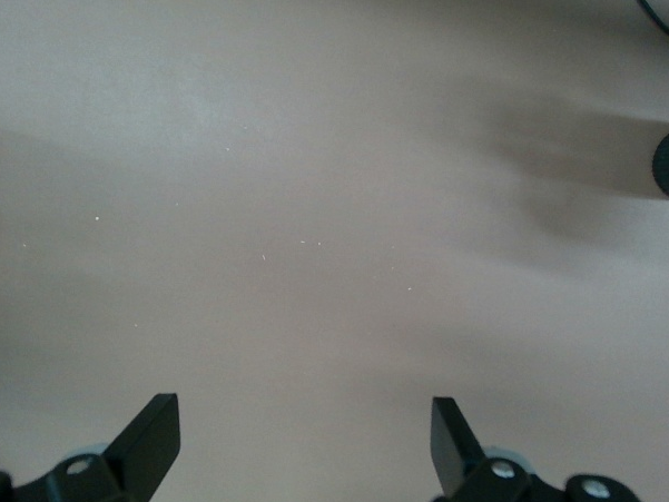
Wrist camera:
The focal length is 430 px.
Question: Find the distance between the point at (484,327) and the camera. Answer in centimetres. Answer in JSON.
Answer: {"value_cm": 56.8}

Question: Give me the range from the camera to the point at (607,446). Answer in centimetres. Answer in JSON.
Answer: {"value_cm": 58.6}

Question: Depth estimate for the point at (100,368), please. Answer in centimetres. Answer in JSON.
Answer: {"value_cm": 57.7}

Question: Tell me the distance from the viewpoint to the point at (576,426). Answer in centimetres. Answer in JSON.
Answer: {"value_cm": 58.3}

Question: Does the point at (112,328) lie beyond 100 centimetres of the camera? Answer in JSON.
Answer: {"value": false}

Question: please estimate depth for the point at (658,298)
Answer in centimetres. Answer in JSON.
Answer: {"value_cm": 56.3}

